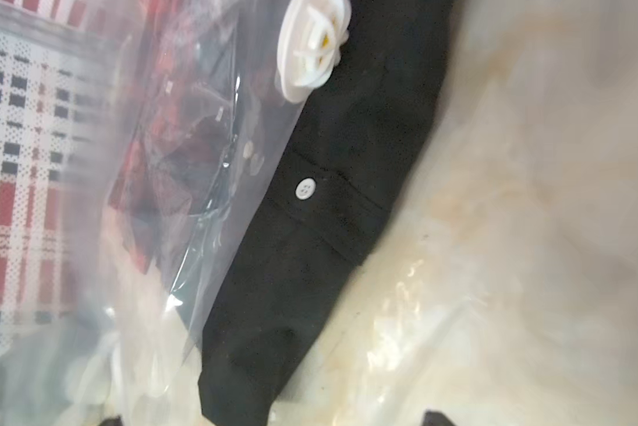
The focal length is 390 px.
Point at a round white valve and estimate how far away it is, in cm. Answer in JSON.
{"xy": [313, 32], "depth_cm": 16.3}
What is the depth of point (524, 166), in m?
0.15
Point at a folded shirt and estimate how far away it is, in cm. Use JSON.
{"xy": [341, 197], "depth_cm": 18.3}
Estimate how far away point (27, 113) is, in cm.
67.4
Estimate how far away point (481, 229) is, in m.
0.16
